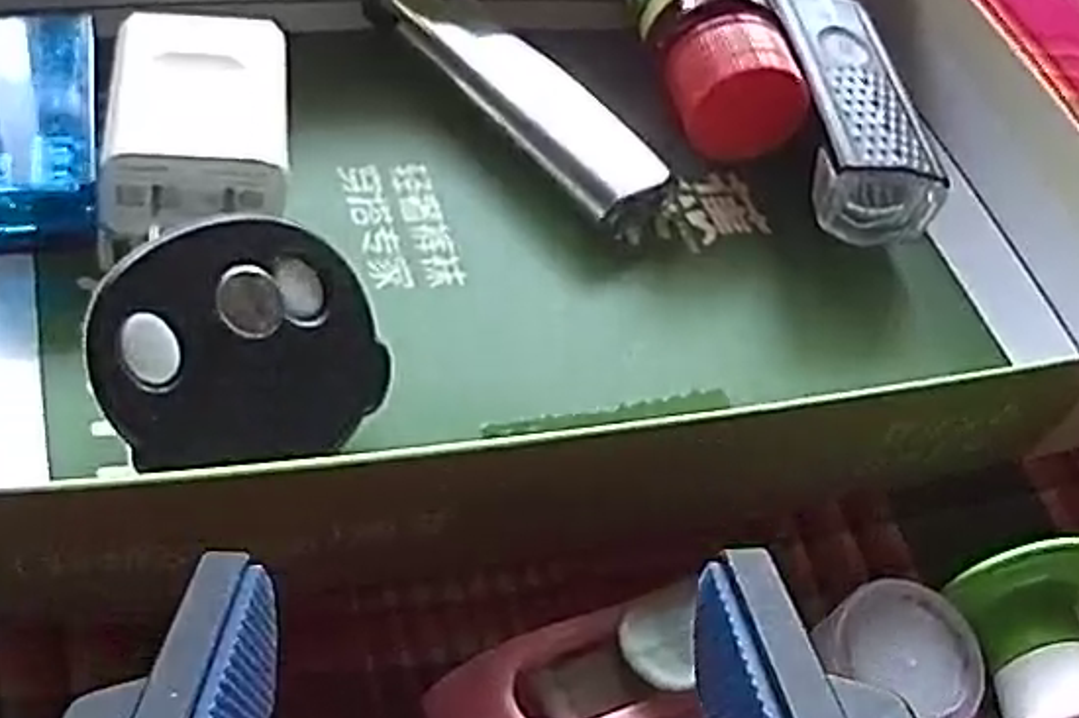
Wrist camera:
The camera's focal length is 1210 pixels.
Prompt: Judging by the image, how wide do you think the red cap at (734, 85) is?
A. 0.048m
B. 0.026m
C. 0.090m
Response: B

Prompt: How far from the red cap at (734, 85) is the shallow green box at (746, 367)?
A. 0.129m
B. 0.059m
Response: B

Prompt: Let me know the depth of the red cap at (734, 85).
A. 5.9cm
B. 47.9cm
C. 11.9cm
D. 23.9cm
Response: D

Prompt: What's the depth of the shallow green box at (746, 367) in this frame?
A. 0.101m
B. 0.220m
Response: B

